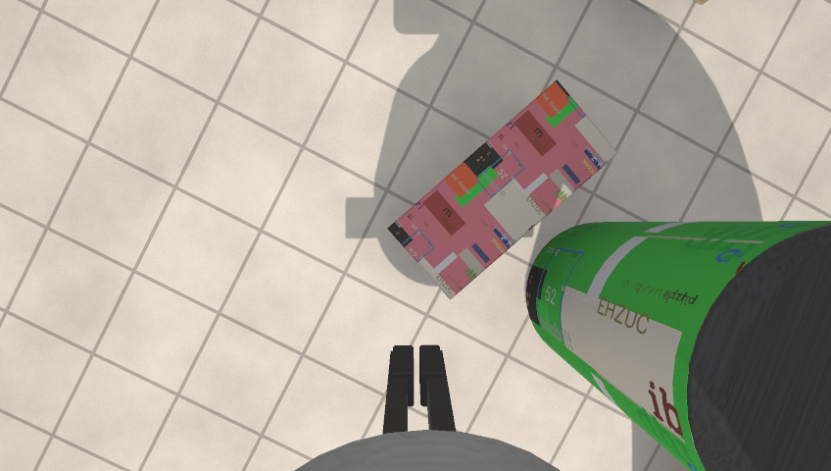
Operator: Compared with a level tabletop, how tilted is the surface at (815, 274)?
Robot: ~0°
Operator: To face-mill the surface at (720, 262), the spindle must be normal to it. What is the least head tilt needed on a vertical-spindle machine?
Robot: ~90°
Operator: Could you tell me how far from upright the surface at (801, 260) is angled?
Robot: ~46°
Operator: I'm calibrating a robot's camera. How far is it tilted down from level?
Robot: ~88°
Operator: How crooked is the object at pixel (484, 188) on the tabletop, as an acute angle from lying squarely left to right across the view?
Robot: ~41°
